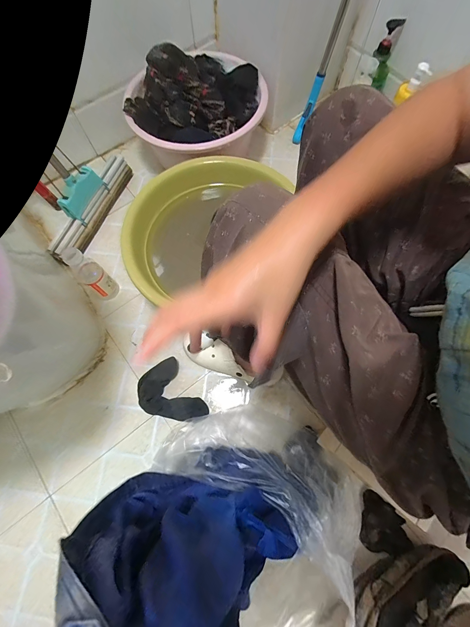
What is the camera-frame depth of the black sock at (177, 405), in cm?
69.4
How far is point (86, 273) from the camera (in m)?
0.69
